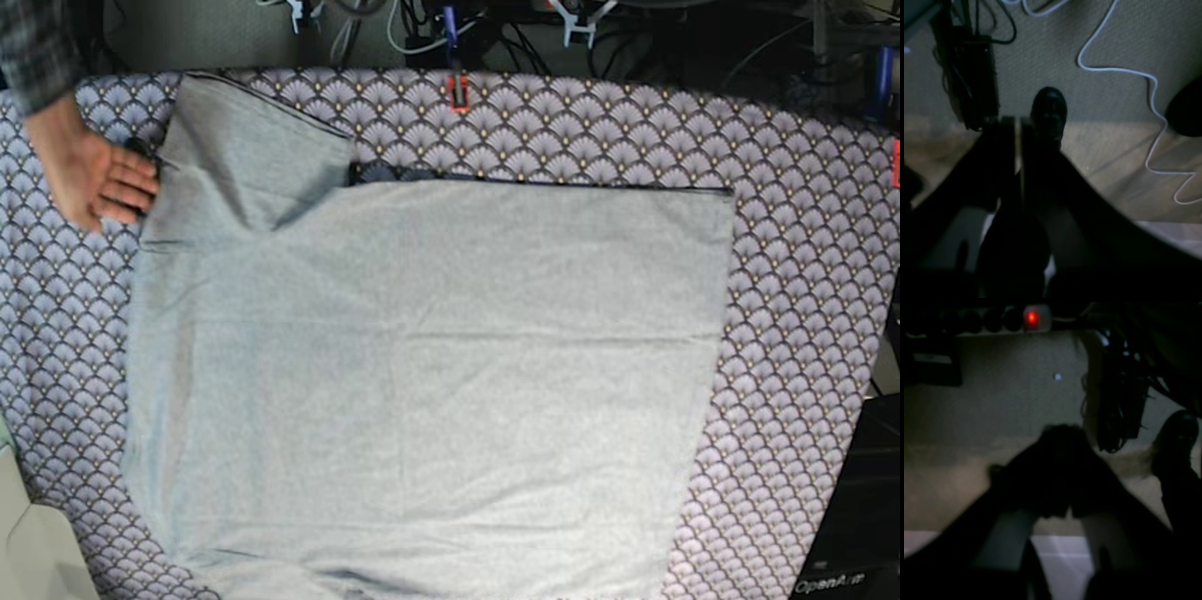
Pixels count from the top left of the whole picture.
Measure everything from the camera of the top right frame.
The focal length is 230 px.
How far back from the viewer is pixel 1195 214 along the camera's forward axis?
91.2 cm

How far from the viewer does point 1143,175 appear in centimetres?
74.3

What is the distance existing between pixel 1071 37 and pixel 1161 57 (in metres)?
0.193

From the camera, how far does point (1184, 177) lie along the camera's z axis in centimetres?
76.6

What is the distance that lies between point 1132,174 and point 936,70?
61.3cm

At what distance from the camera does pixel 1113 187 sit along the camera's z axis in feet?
2.516

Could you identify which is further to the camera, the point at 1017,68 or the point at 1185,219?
the point at 1185,219

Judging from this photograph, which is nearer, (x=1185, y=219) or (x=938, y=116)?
(x=938, y=116)

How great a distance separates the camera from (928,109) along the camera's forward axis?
1.739ft

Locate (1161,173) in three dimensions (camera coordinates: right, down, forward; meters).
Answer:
(0.320, 0.075, 0.746)

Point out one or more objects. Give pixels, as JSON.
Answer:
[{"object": "white cord", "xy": [1164, 121]}]

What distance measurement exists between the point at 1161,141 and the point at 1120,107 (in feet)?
0.569

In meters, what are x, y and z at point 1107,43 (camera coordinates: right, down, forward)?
(0.104, -0.205, 0.466)

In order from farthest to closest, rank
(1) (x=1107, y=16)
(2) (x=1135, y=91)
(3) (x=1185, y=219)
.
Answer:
(3) (x=1185, y=219)
(2) (x=1135, y=91)
(1) (x=1107, y=16)

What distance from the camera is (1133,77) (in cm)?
52.2

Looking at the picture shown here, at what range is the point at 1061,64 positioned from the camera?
0.478m

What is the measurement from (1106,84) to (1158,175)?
0.372 meters

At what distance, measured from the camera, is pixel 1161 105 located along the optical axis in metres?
0.583
